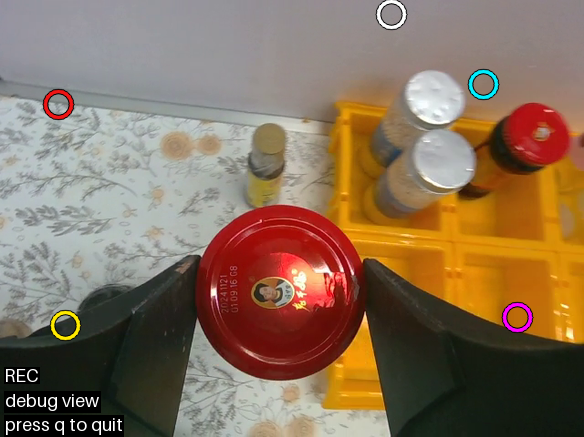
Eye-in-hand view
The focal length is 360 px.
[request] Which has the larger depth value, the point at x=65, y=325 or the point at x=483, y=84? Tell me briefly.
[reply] The point at x=483, y=84, by depth.
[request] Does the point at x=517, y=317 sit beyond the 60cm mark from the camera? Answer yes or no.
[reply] No.
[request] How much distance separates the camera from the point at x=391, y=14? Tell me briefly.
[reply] The depth is 32.5cm.
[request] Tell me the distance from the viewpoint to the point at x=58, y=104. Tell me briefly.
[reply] The point at x=58, y=104 sits about 44.6cm away.
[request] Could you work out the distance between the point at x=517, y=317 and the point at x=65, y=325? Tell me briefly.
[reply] 47.4cm
